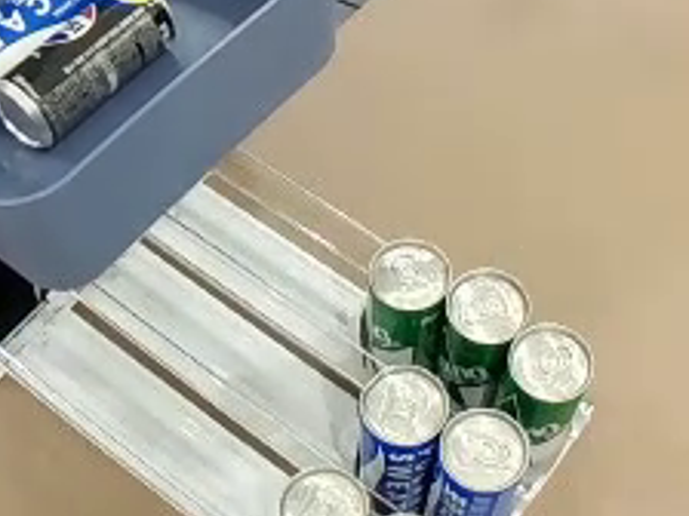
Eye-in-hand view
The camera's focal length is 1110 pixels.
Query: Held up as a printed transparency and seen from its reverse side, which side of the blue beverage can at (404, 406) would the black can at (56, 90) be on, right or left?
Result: right
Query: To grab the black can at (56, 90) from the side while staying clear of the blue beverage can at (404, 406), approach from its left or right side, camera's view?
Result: left
